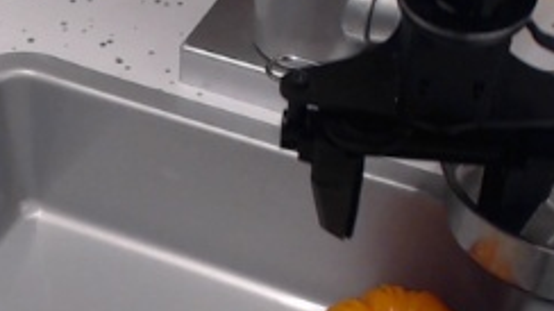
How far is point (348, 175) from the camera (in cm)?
46.2
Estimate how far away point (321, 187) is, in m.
0.469
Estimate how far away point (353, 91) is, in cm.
44.6
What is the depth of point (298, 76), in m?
0.451
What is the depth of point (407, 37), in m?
0.434
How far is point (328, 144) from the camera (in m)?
0.453
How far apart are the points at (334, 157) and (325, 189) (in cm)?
1.7
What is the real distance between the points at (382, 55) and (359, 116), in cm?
2.2
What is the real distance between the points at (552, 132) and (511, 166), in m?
0.017
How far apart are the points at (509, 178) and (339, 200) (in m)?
0.057
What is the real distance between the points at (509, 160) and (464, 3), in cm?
7.5
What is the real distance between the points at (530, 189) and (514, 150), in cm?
1.4
